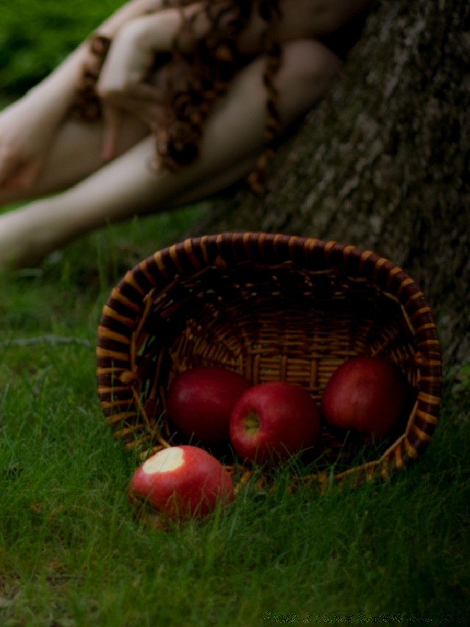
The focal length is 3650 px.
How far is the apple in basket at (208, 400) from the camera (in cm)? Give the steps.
Edge pixels: (219, 367), (190, 440)
True size: about 6.8 cm
Size in pixels = sqrt((219 - 190)^2 + (440 - 367)^2) = 79 px
Distance = focal length * true size / size in pixels = 3650 * 6.8 / 79 = 314.2 cm
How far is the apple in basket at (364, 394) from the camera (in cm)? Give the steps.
Edge pixels: (322, 399), (406, 399)
True size: about 7.1 cm
Size in pixels = 406 - 322 = 84 px
Distance = focal length * true size / size in pixels = 3650 * 7.1 / 84 = 308.5 cm
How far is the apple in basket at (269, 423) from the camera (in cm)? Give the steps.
Edge pixels: (229, 424), (320, 424)
True size: about 7.8 cm
Size in pixels = 320 - 229 = 91 px
Distance = focal length * true size / size in pixels = 3650 * 7.8 / 91 = 312.9 cm
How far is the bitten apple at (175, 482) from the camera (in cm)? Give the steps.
Edge pixels: (128, 486), (233, 486)
True size: about 8.7 cm
Size in pixels = 233 - 128 = 105 px
Distance = focal length * true size / size in pixels = 3650 * 8.7 / 105 = 302.4 cm
